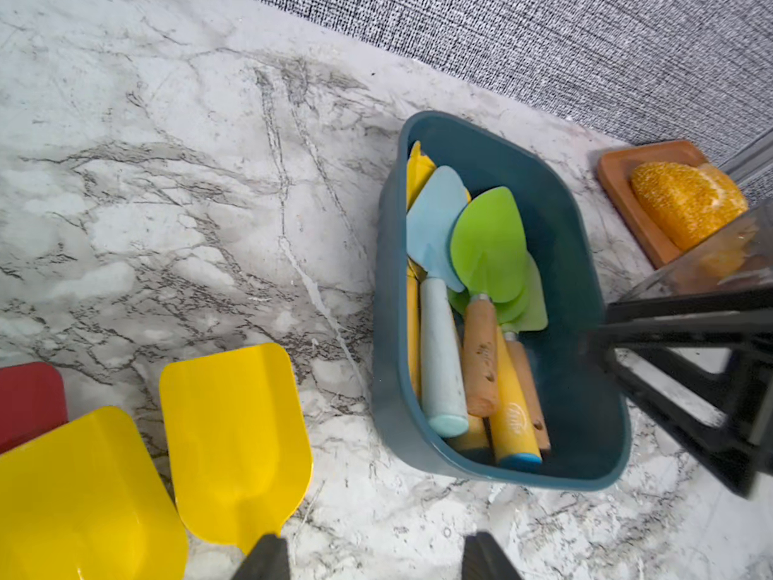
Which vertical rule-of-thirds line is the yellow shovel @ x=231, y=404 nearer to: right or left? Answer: Left.
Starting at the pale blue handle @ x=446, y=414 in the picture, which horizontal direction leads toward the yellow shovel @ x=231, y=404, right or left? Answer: Left.
